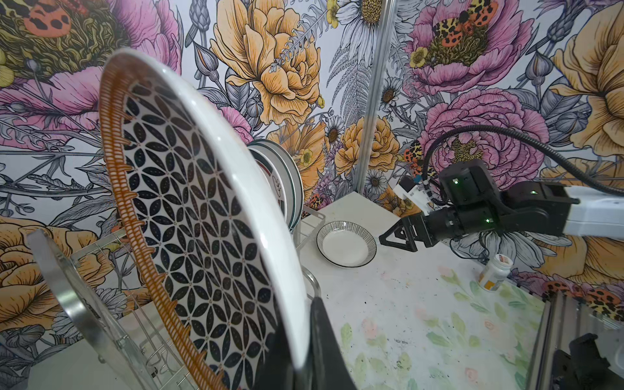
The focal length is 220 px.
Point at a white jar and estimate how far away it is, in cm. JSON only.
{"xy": [497, 270], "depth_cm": 61.8}
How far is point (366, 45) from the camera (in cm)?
78.8
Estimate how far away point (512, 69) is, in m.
0.59
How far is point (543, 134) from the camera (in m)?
0.59
